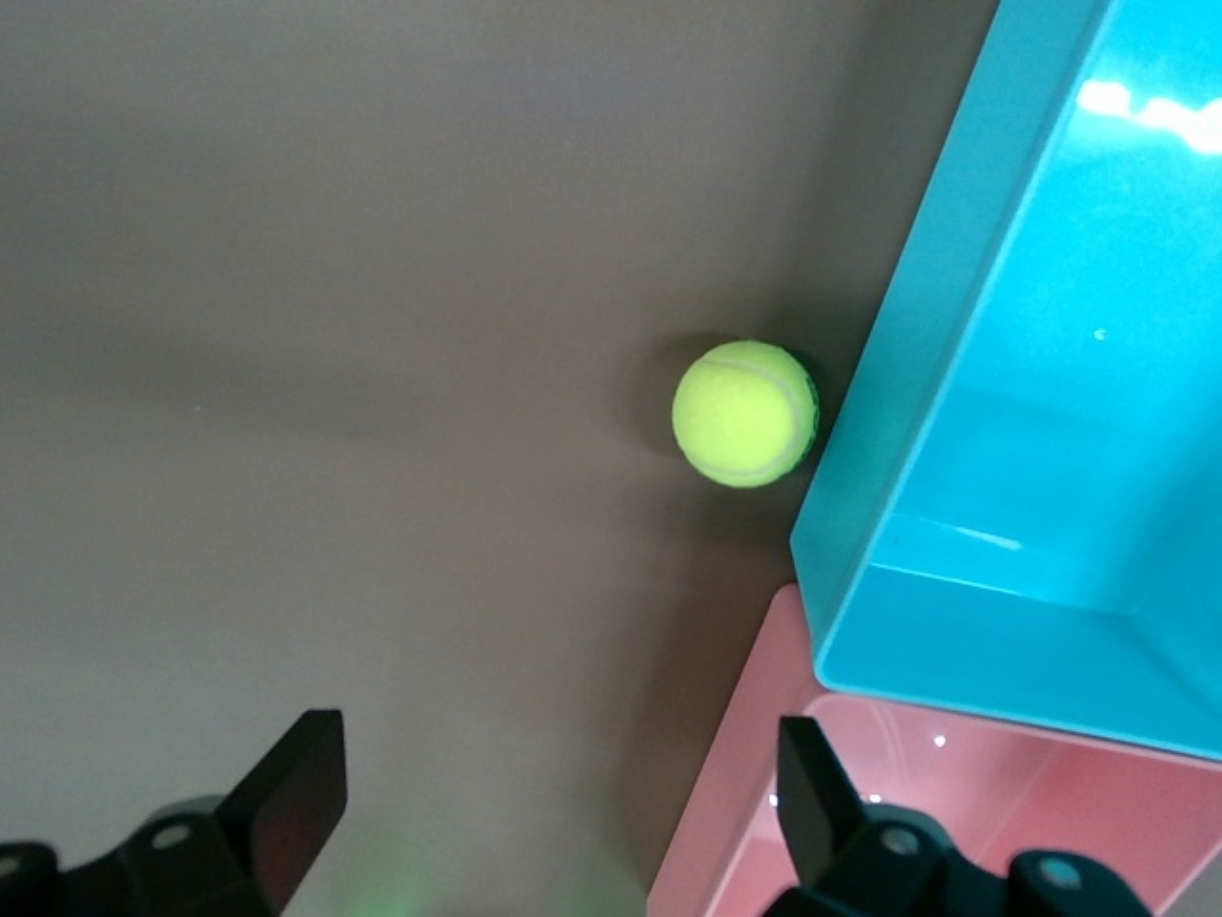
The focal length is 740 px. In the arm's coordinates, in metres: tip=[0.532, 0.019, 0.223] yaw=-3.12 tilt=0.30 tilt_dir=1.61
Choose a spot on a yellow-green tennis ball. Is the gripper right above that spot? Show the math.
Yellow-green tennis ball: pixel (745, 411)
Going straight down, the gripper lands at: (585, 397)
Gap right in the picture ≈ 0.071 m
Gap up in the picture ≈ 0.009 m
Picture right, in the arm's axes = (cos(yaw), sin(yaw)) = (cos(-3.12), sin(-3.12)) = (-1.000, -0.022)
Picture up, in the arm's axes = (-sin(yaw), cos(yaw)) = (0.022, -1.000)
Move = gap right * picture right + gap up * picture up = 0.071 * (-1.000, -0.022) + 0.009 * (0.022, -1.000) = (-0.071, -0.011) m
New position = tip + move = (0.532, 0.019) + (-0.071, -0.011) = (0.461, 0.008) m
Distance to move = sqrt((-0.071)^2 + (-0.011)^2) = 0.072 m
Lined up (within 0.02 m)? 0.072 >= 0.02, so no
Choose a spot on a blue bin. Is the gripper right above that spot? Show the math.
Blue bin: pixel (1007, 535)
Going straight down, the gripper lands at: (585, 397)
Gap right in the picture ≈ 0.234 m
Gap up in the picture ≈ -0.088 m
Picture right, in the arm's axes = (cos(yaw), sin(yaw)) = (cos(-3.12), sin(-3.12)) = (-1.000, -0.022)
Picture up, in the arm's axes = (-sin(yaw), cos(yaw)) = (0.022, -1.000)
Move = gap right * picture right + gap up * picture up = 0.234 * (-1.000, -0.022) + (-0.088) * (0.022, -1.000) = (-0.236, 0.083) m
New position = tip + move = (0.532, 0.019) + (-0.236, 0.083) = (0.296, 0.102) m
Distance to move = sqrt((-0.236)^2 + 0.083^2) = 0.250 m
Lined up (within 0.02 m)? 0.250 >= 0.02, so no
